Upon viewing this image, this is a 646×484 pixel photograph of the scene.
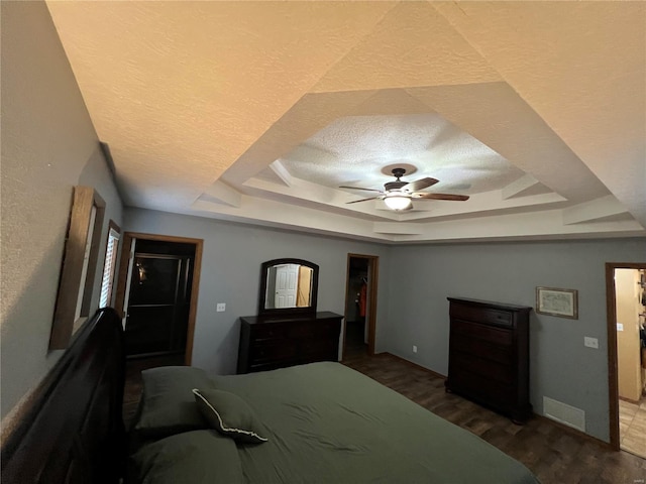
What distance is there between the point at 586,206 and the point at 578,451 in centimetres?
255

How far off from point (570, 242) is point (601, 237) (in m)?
0.41

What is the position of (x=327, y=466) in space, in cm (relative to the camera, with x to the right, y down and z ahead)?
(3, 124, 146)

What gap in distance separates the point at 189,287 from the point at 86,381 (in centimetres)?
383

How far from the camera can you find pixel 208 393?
1700mm

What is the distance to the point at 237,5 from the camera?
1.93ft

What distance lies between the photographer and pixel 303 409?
2.00 metres

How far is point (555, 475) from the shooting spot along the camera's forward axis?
242 centimetres

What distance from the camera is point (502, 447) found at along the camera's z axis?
2.75 metres

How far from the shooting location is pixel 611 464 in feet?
8.53

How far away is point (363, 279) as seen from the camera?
6.54 meters

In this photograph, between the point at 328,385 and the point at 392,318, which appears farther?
the point at 392,318

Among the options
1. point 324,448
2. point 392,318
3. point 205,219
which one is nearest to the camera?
point 324,448

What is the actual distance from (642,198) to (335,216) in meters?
3.04

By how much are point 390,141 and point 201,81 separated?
159cm

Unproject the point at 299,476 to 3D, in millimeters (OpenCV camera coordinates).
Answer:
(-123, 1217, 1374)

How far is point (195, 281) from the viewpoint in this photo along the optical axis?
141 inches

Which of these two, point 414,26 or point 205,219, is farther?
point 205,219

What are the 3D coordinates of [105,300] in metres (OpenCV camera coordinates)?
(-2.05, 0.56, 2.50)

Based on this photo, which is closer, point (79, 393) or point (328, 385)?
point (79, 393)

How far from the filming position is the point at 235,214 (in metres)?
3.24

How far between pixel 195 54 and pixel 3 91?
1.37 feet

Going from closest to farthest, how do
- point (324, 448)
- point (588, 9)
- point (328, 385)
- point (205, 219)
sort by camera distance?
1. point (588, 9)
2. point (324, 448)
3. point (328, 385)
4. point (205, 219)
